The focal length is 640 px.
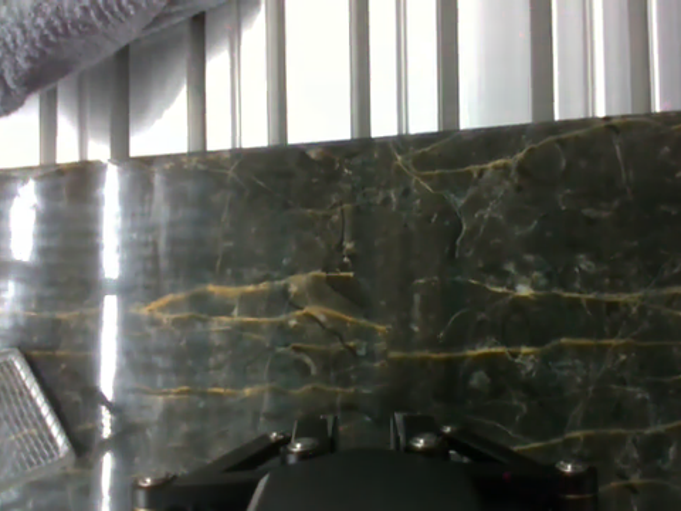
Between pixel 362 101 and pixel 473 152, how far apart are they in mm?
56

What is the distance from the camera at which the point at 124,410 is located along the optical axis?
1.021ft

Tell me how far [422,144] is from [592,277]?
0.092 meters

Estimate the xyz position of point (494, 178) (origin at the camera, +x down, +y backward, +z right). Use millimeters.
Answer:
(-33, -273, 66)

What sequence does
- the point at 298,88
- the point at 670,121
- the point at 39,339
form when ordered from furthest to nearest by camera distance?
1. the point at 39,339
2. the point at 298,88
3. the point at 670,121

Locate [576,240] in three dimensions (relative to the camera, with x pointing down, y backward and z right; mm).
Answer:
(-6, -264, 99)

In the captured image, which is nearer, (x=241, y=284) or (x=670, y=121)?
(x=670, y=121)

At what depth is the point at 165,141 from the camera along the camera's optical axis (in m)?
0.312

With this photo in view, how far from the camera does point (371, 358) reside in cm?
28.4

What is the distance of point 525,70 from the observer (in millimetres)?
272

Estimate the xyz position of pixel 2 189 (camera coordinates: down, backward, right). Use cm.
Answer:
(-3.3, -33.2, -16.9)

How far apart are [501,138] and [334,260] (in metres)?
0.091

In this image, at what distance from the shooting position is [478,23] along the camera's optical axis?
0.278 m

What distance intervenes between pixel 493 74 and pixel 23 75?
197mm

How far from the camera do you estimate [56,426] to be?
314mm

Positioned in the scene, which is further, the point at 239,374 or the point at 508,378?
the point at 239,374

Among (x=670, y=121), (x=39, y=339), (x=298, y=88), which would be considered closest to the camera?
(x=670, y=121)

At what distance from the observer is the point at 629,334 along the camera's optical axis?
0.845ft

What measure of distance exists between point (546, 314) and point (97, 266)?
0.693 feet

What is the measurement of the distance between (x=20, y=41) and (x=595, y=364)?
0.269m

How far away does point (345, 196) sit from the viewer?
289mm

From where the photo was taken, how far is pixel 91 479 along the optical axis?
1.031 feet
